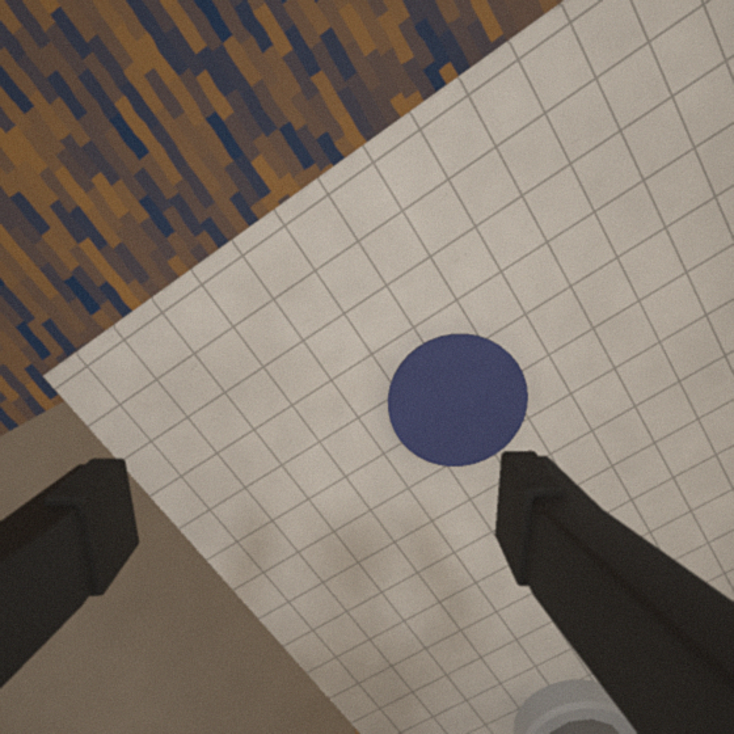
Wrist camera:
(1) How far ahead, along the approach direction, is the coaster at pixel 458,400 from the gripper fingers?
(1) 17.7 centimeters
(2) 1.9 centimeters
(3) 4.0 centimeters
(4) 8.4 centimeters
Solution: 1
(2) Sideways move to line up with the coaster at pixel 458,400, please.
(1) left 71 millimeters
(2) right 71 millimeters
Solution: 2
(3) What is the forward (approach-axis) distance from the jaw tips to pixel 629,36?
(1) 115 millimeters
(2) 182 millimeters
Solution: 2
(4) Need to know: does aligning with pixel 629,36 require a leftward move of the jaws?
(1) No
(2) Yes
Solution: 1
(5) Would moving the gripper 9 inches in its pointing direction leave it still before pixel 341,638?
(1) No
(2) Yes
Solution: 1
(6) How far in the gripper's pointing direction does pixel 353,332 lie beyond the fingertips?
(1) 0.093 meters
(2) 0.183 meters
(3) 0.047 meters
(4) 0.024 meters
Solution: 2
